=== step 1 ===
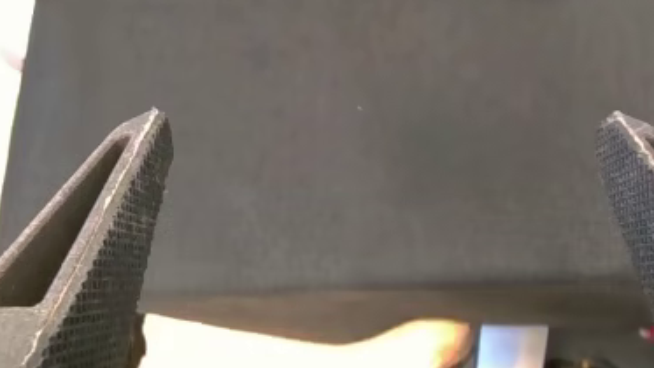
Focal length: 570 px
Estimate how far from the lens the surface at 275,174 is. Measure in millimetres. about 356 mm
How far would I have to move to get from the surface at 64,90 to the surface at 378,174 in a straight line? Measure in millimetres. about 228 mm
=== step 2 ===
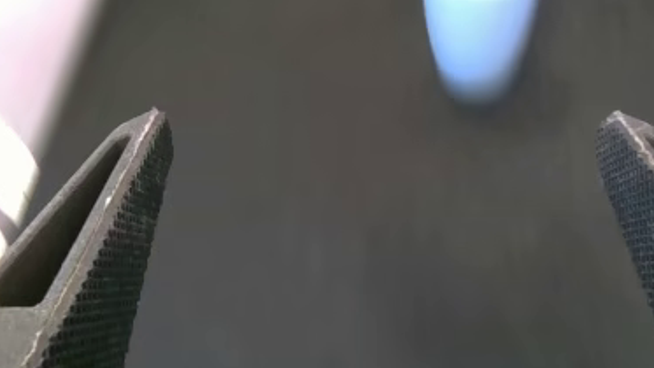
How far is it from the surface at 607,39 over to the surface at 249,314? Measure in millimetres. about 325 mm
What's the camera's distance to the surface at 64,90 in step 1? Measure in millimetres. about 394 mm
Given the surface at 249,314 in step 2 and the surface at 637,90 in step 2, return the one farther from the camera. the surface at 637,90 in step 2
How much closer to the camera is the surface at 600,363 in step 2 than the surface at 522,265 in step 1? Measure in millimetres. 43 mm
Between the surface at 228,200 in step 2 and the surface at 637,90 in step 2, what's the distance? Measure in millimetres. about 288 mm
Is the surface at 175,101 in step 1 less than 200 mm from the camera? nope
